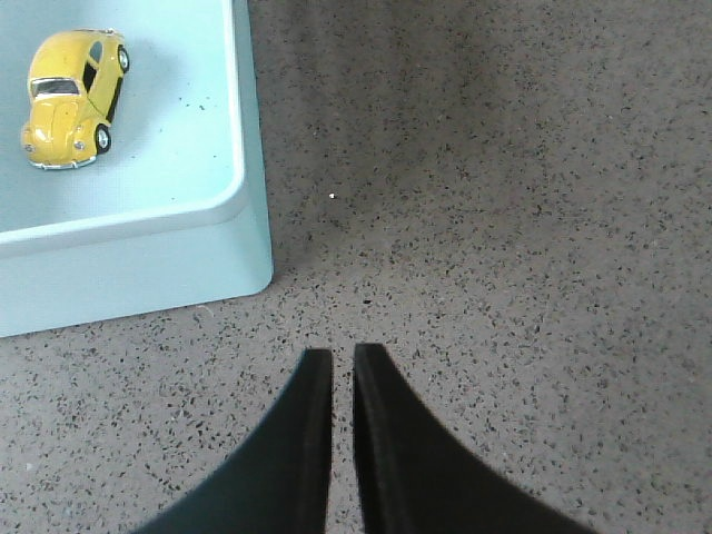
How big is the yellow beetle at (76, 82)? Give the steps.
Physical size ~ 8.9 cm
Endpoints: (67, 166), (83, 31)
Size in pixels = sqrt((83 - 67)**2 + (166 - 31)**2) = 136 px
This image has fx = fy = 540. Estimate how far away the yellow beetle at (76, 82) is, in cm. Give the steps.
Distance from the camera = focal length * physical size / size in pixels = 540 * 8.9 / 136 = 35.3 cm
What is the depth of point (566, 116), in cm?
33.2
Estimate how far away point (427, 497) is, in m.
0.064
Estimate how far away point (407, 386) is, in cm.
9.3
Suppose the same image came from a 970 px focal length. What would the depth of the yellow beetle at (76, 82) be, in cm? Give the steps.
Distance from the camera = focal length * physical size / size in pixels = 970 * 8.9 / 136 = 63.5 cm
